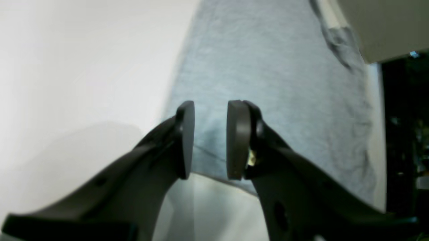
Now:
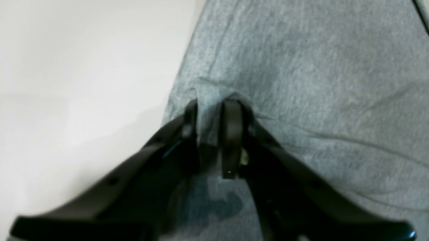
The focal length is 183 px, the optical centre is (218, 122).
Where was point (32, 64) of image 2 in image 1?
out of view
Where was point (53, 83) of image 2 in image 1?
out of view
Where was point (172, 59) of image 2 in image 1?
out of view
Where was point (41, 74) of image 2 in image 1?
out of view
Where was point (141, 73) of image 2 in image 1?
out of view
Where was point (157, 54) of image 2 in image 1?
out of view
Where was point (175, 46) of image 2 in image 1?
out of view
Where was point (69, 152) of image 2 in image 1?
out of view
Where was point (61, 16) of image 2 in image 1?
out of view
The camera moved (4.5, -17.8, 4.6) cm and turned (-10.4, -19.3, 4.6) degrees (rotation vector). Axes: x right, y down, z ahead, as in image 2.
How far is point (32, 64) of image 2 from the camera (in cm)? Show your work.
Same point in image 1: out of view, so can't triangulate
Estimated depth ≈ 11.5 cm
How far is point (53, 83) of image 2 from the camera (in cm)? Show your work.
Same point in image 1: out of view, so can't triangulate
Estimated depth ≈ 11.8 cm
